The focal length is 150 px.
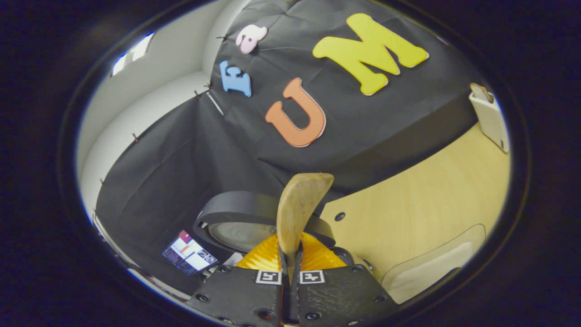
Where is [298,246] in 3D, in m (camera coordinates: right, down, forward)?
(0.008, 0.060, 0.102)

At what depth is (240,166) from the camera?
3.316ft

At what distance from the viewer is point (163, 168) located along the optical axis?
2.818 feet

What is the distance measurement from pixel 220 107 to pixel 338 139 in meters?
0.90

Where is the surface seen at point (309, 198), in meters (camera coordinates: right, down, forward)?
(0.014, 0.016, 0.094)

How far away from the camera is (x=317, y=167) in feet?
2.52

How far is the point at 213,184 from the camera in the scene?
0.99 metres

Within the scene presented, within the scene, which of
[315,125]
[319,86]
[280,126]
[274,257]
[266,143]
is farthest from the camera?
[266,143]

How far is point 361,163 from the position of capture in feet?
1.99

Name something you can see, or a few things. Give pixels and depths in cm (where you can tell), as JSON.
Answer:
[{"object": "wooden spoon", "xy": [297, 213], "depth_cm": 9.4}, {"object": "counter", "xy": [417, 195]}]

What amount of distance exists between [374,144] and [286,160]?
0.50 metres

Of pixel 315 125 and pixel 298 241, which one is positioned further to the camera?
pixel 315 125

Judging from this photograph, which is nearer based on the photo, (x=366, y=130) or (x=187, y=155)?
(x=366, y=130)

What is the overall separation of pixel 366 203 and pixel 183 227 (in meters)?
1.34

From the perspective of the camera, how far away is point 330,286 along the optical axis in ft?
0.18

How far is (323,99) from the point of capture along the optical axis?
52.2 cm

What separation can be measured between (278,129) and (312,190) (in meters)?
0.75

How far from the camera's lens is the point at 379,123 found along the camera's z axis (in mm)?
440
